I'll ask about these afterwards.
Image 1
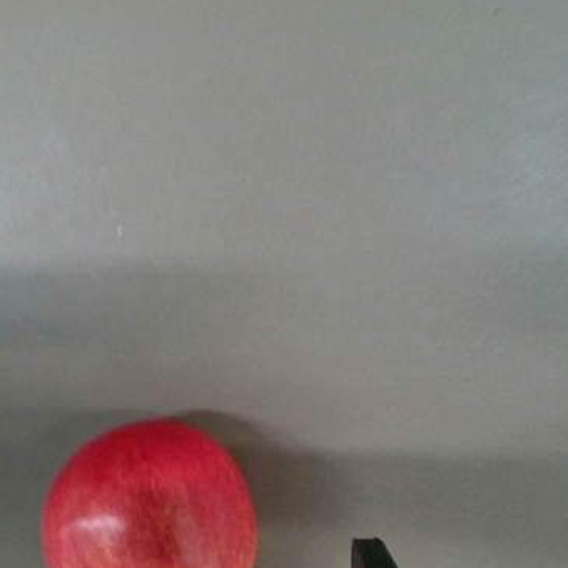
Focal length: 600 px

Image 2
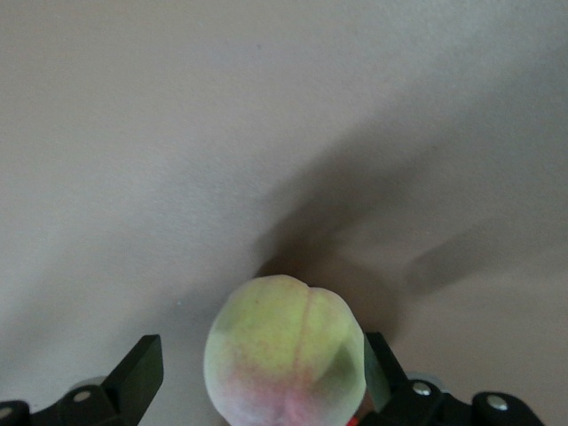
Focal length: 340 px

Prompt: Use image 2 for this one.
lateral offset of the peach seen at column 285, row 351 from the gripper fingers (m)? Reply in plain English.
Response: The left-right offset of the peach seen at column 285, row 351 with respect to the end effector is 0.010 m right.

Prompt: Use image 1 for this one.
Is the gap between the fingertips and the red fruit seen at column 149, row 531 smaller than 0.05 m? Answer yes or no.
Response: yes

